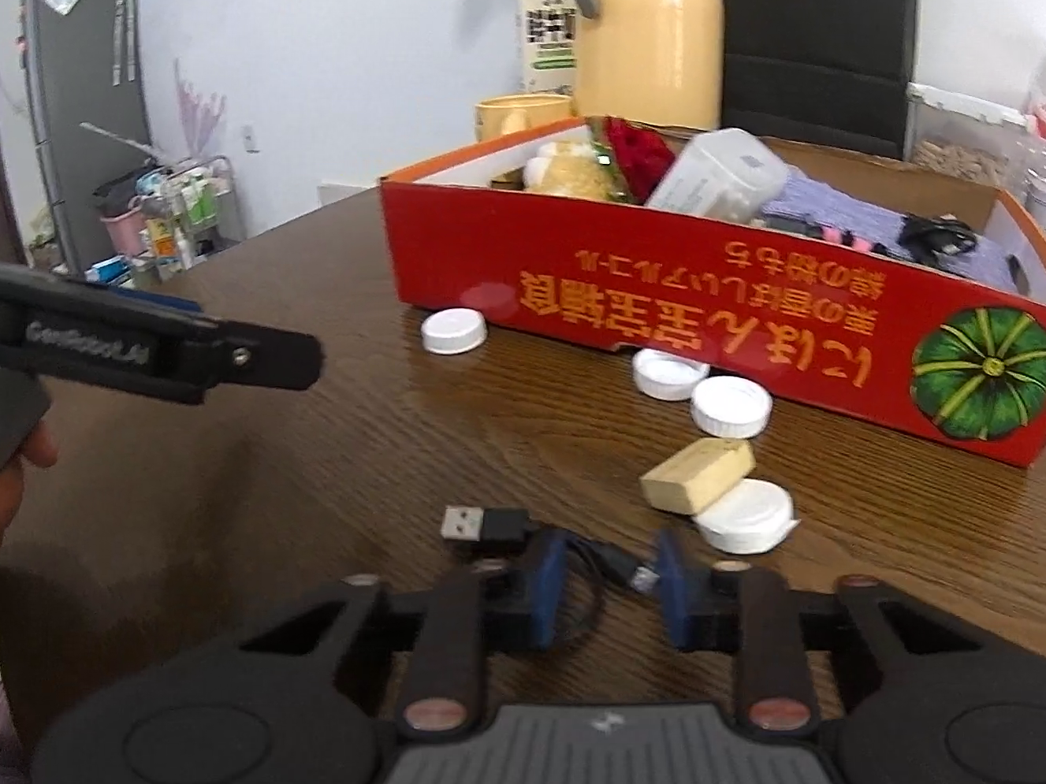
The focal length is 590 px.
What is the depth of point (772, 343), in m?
0.221
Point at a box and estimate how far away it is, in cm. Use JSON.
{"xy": [948, 359], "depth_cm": 18.9}
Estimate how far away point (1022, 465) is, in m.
0.196
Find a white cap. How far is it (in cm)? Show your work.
Pixel: (729, 406)
Opposite edges: (692, 407), (772, 407)
Size in the image = 772 - 692 = 80 px
Actual size ≈ 3.1 cm
Depth = focal length · actual size / size in the image = 590 · 3.1 / 80 = 22.9 cm
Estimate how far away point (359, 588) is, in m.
0.083
